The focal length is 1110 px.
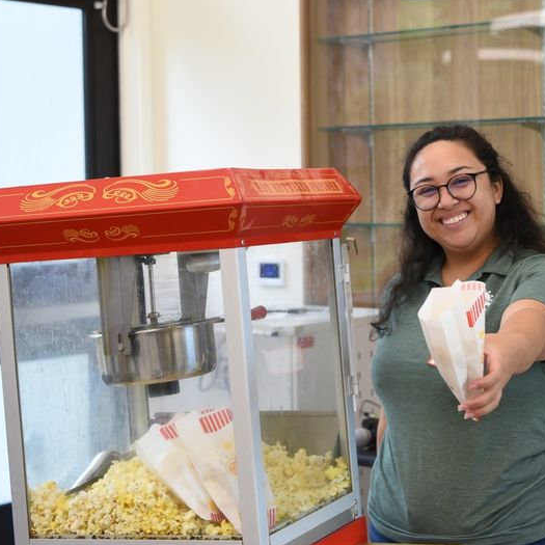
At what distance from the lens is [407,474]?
1887 mm

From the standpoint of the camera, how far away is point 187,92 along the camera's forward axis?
4.29 metres

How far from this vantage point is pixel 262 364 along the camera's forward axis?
1504 mm

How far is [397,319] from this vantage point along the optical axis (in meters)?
1.98

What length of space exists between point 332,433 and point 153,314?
365 mm

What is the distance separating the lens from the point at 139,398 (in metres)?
1.54

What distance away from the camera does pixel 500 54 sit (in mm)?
3480

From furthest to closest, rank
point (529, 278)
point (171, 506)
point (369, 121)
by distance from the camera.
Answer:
point (369, 121), point (529, 278), point (171, 506)

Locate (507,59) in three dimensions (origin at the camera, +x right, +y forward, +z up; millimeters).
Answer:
(736, 3468, 668)

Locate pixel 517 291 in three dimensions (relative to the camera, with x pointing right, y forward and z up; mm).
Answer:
(391, 1759, -30)

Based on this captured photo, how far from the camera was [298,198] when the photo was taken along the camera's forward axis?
155 cm

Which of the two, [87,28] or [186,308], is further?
[87,28]

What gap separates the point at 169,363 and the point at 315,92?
2403mm

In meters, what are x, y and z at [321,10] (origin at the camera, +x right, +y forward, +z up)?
(0.17, 3.79, 0.89)

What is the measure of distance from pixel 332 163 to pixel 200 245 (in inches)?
95.1

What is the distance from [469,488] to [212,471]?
1.79ft

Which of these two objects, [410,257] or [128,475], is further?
[410,257]

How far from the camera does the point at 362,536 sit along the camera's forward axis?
1.71m

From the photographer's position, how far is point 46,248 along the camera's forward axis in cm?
153

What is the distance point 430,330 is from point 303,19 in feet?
8.25

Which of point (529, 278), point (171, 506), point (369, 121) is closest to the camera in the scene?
point (171, 506)

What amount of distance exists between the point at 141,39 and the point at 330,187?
9.47ft

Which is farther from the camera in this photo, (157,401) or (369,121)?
(369,121)
